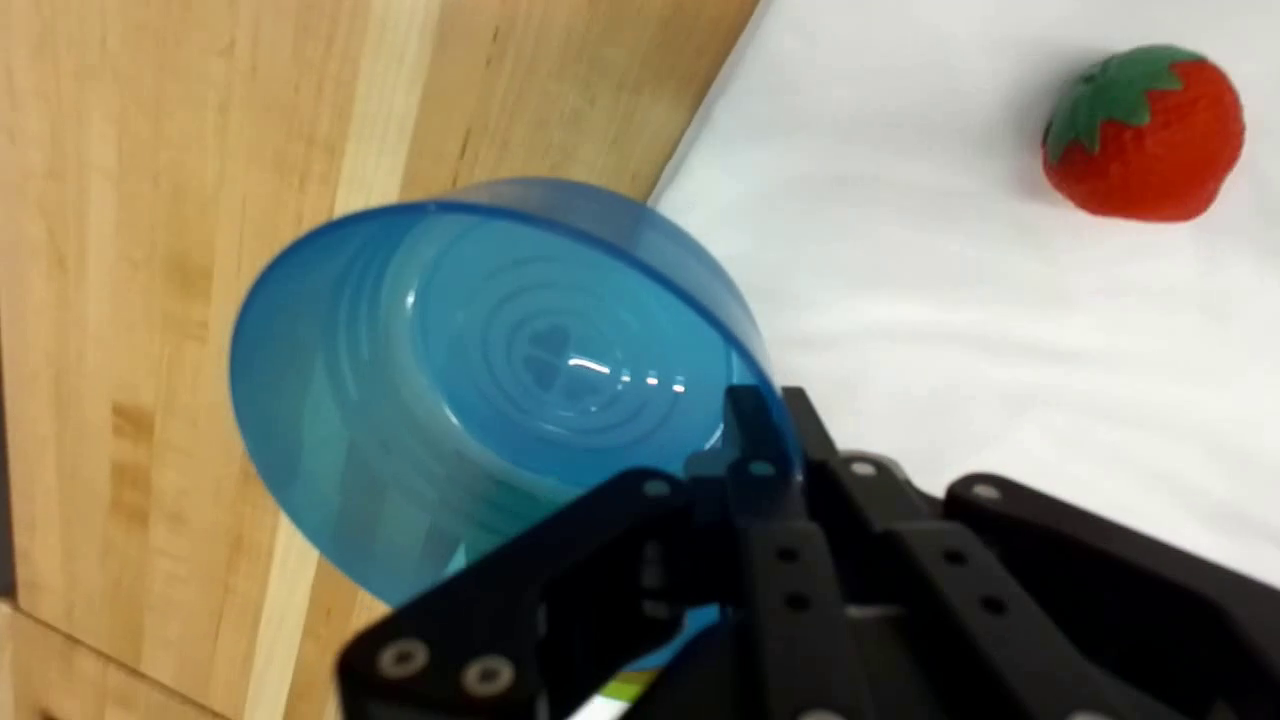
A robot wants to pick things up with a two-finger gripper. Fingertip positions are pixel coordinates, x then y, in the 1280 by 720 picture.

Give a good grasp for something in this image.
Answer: [[1063, 237], [1203, 8]]

